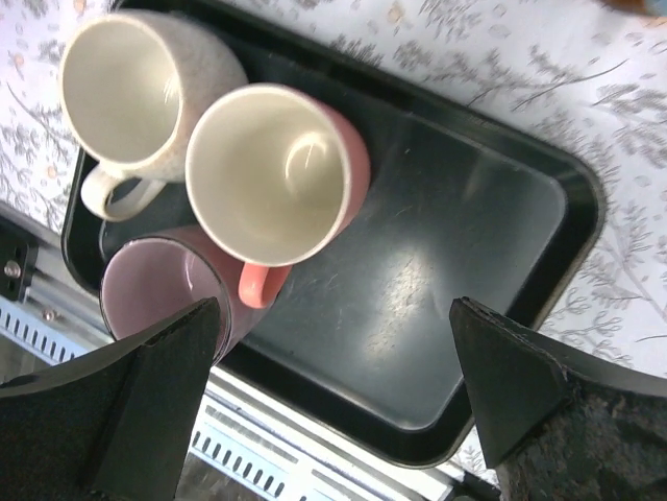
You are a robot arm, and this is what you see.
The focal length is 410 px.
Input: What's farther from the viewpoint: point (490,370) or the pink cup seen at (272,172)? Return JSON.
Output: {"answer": "pink cup seen at (272,172)"}
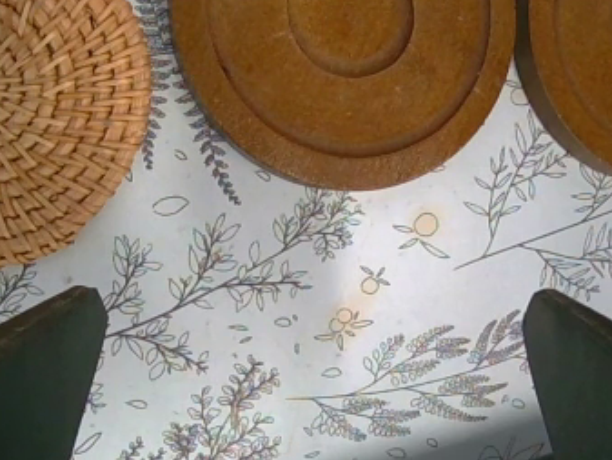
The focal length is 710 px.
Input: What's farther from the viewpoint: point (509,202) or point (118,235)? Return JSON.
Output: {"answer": "point (509,202)"}
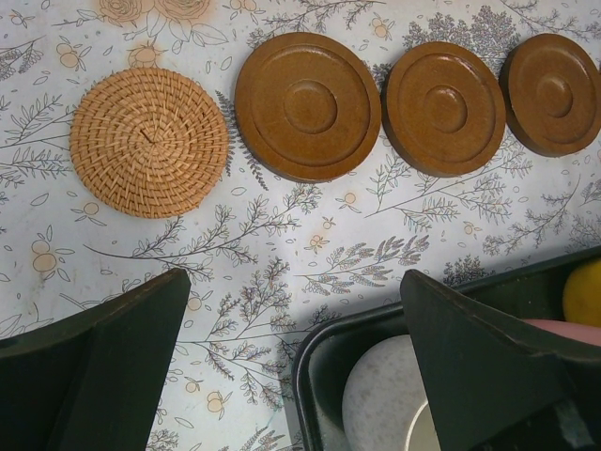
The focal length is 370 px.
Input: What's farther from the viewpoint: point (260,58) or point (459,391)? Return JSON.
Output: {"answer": "point (260,58)"}
